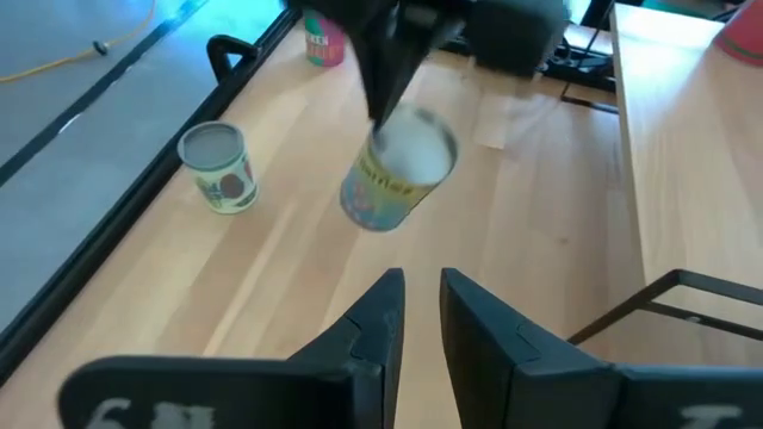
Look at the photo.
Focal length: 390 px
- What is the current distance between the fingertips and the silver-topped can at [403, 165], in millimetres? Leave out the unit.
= 179
